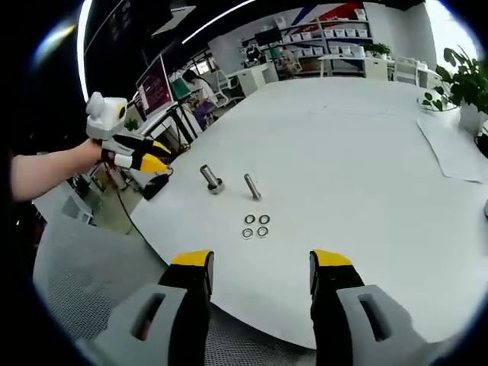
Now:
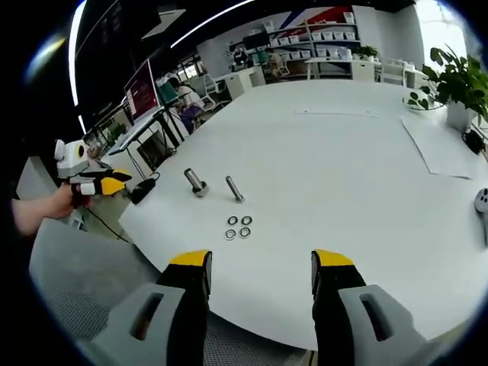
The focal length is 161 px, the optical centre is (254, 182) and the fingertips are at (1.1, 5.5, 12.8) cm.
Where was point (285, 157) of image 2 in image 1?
[302, 155]
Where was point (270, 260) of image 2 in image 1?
[286, 260]
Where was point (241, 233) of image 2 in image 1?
[258, 232]
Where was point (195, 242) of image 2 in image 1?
[209, 240]
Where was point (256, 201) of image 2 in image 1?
[274, 199]
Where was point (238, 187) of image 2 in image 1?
[256, 185]
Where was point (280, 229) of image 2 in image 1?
[298, 229]
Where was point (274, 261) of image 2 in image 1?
[291, 261]
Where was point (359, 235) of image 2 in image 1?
[371, 238]
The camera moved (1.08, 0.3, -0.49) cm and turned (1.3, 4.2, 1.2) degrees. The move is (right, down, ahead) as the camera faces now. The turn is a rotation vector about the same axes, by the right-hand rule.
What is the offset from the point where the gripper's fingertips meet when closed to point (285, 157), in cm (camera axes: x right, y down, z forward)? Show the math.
In image 1: (302, 155)
Lens distortion: small
Corrected for the turn = (302, 155) rotated by (-1.3, -4.2, -1.2) degrees = (289, 158)
Parallax in x = 289 − 285 = 4 px, too small to triangulate
Estimated depth ≈ 35.2 cm
Right of the camera = (x − centre x) × depth / focal length = (285 − 254) × 35.2 / 161 = 6.8 cm
Down from the camera = (y − centre y) × depth / focal length = (157 − 182) × 35.2 / 161 = -5.5 cm
Offset = (right, down, depth) − fingertips = (6.8, -5.5, 35.2) − (1.1, 5.5, 12.8) = (5.7, -11.0, 22.4) cm
Is that point where the fingertips would close? no
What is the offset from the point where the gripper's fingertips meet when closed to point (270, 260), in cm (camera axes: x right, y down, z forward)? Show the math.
In image 1: (286, 260)
Lens distortion: small
Corrected for the turn = (286, 260) rotated by (-1.3, -4.2, -1.2) degrees = (276, 263)
Parallax in x = 276 − 270 = 6 px, too small to triangulate
Estimated depth ≈ 20.3 cm
Right of the camera ≈ 2.1 cm
Down from the camera ≈ 10.8 cm
Offset = (right, down, depth) − fingertips = (2.1, 10.8, 20.3) − (1.1, 5.5, 12.8) = (1.0, 5.3, 7.5) cm
Is that point where the fingertips would close? no
